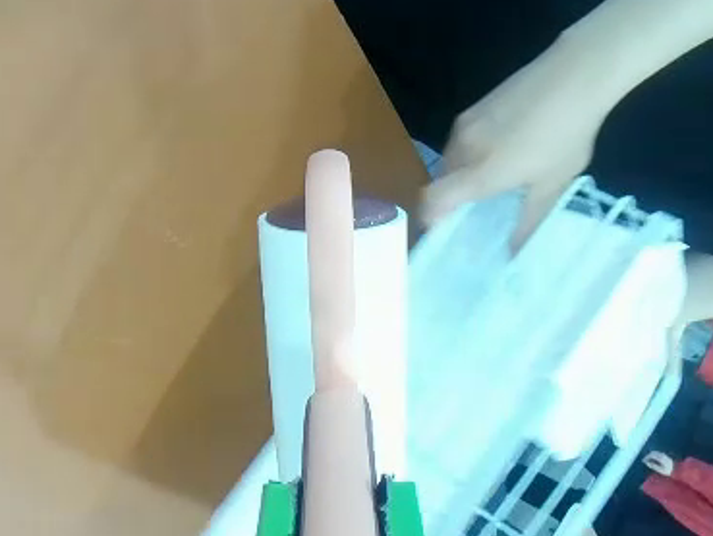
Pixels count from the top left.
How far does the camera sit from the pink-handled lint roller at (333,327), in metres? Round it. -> about 0.17 metres
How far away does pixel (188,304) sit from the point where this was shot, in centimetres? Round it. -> about 52 centimetres
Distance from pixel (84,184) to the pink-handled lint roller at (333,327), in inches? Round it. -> about 13 inches
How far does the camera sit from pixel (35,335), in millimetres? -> about 432 millimetres
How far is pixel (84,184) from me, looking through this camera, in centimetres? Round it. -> about 43 centimetres
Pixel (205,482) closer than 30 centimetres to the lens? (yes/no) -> no
